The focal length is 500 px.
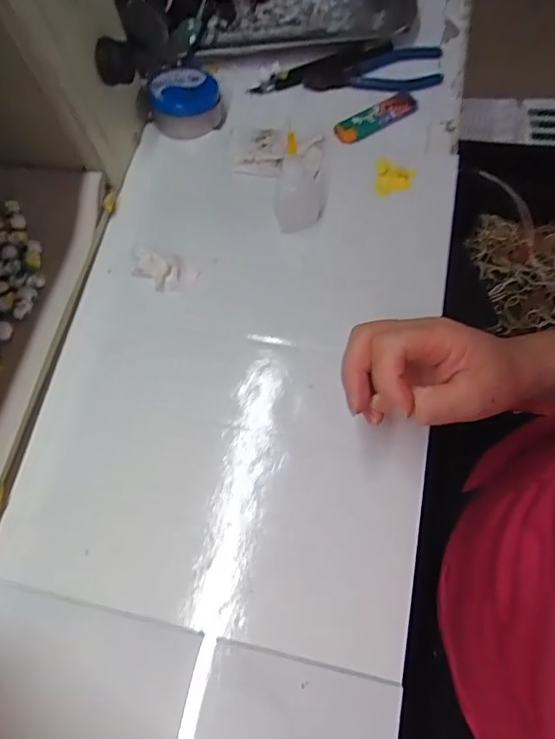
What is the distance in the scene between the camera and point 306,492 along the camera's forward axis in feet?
1.087

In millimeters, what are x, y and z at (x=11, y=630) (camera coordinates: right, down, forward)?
(-166, 163, 313)

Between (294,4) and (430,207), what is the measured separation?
248mm

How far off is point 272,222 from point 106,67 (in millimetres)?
165

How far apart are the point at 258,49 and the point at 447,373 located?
35.4cm

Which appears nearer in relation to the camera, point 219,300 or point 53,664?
point 53,664

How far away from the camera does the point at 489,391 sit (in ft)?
0.946

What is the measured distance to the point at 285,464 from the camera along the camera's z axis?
1.109 ft

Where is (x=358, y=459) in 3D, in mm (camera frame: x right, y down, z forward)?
(54, 60, 336)

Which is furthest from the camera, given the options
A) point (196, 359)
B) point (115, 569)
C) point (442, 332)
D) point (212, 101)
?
point (212, 101)

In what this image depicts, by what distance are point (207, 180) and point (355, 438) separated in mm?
254

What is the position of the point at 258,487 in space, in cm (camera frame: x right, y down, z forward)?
(-1.3, 7.9, 33.4)

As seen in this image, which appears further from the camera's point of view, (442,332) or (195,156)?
(195,156)

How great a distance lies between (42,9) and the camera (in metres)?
0.302

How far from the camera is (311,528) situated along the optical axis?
324 mm

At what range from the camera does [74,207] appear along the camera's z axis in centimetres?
39.8

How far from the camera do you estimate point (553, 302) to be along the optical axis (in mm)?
649

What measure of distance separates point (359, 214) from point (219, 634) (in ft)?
1.072

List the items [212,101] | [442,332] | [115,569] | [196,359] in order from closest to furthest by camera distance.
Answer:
[442,332] < [115,569] < [196,359] < [212,101]

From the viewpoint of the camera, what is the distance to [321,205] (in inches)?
15.77

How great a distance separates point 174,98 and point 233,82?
0.073m

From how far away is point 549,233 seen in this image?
68.2cm

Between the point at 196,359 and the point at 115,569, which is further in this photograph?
the point at 196,359
